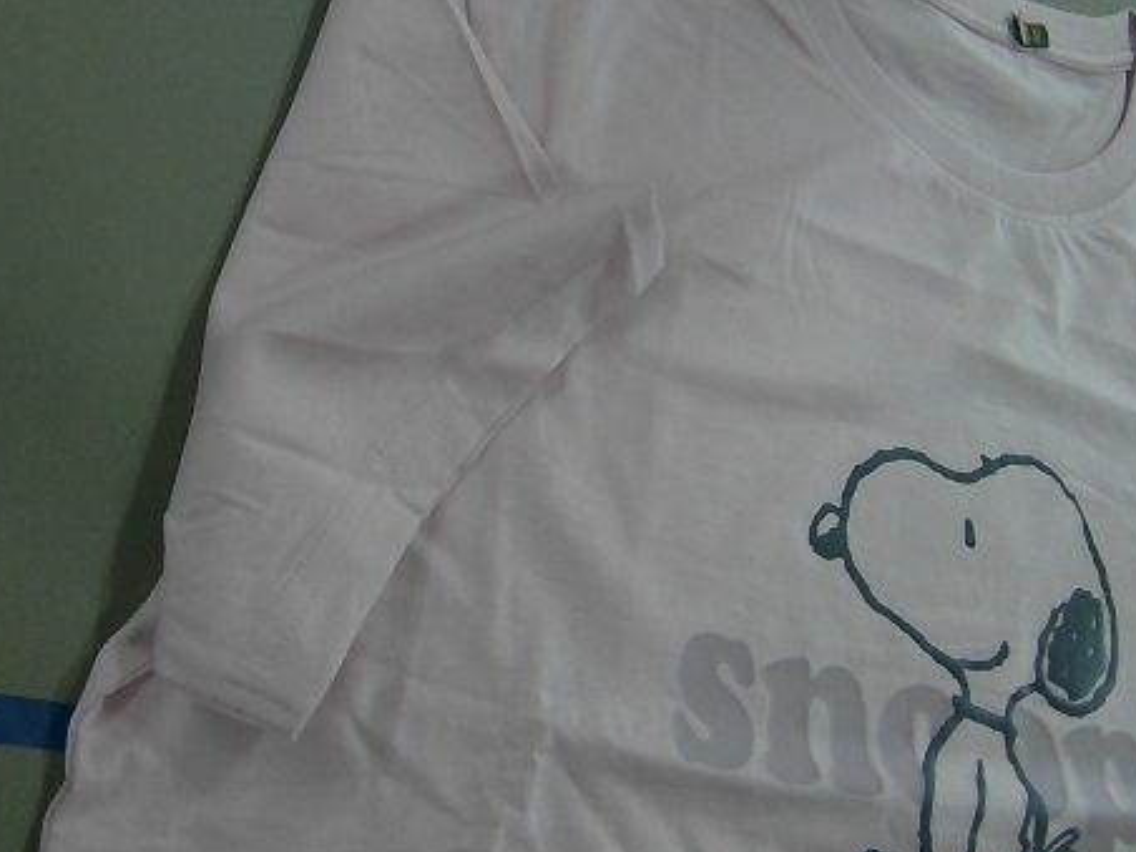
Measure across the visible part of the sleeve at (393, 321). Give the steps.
True span ≈ 8.8 cm
Endpoints: (228, 260), (541, 376)
Span in the image = √((541 - 228)² + (376 - 260)²) = 334 px
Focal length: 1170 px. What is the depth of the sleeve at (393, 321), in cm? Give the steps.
Depth = focal length × true span / span in the image = 1170 × 8.8 / 334 = 30.8 cm
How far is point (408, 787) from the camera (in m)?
0.271
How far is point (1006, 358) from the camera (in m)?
0.383
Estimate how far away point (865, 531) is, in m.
0.344
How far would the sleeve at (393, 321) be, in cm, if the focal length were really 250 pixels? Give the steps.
Depth = focal length × true span / span in the image = 250 × 8.8 / 334 = 6.6 cm
